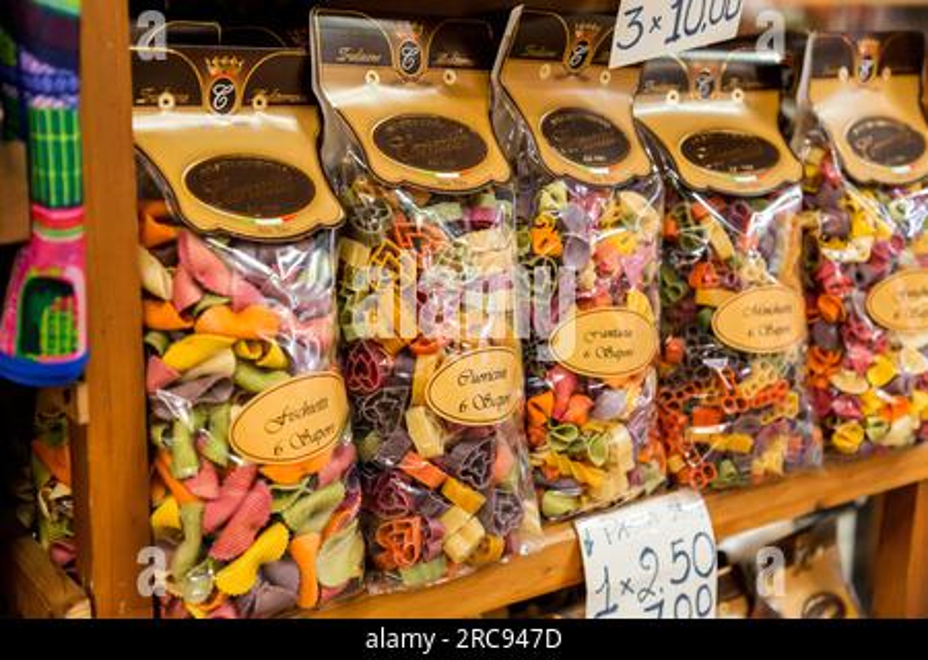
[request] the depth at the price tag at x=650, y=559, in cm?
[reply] approx. 94.5 cm
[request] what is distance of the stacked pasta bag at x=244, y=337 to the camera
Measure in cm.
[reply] approx. 77.8 cm
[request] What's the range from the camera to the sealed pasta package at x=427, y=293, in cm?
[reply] approx. 82.6 cm
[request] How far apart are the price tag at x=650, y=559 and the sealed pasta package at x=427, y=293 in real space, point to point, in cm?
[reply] approx. 22.4 cm
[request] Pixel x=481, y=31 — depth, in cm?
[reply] approx. 89.6 cm
